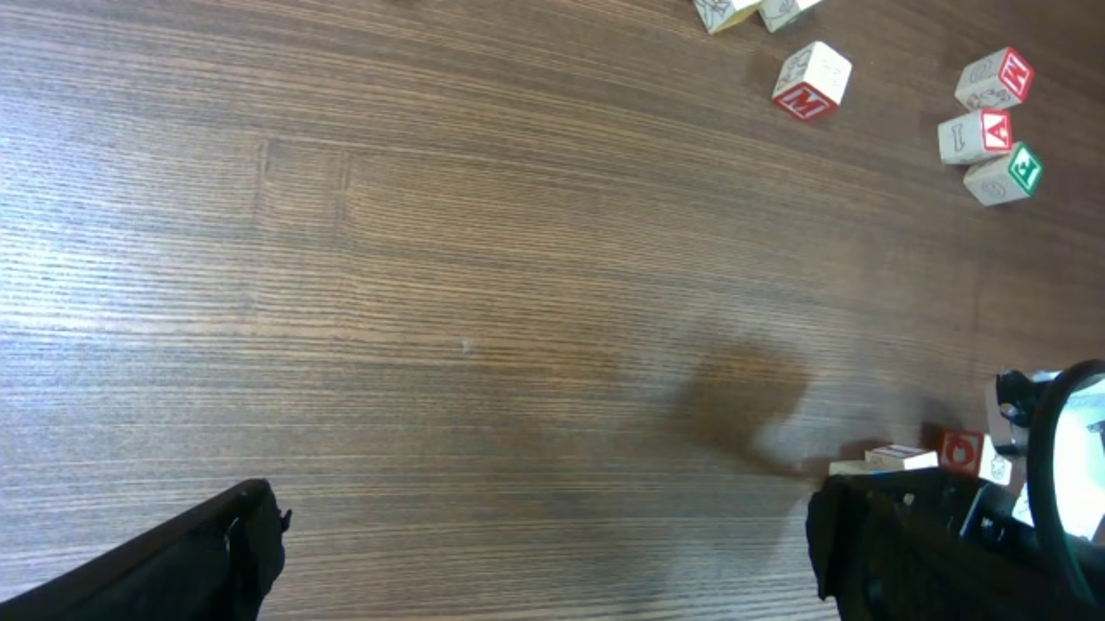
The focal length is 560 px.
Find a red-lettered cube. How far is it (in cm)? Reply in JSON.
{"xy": [812, 85], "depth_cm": 33.8}
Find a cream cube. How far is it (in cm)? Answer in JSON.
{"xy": [1003, 180], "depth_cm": 39.8}
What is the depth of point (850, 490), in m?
0.088
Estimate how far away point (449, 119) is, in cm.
29.4
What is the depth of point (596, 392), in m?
0.311
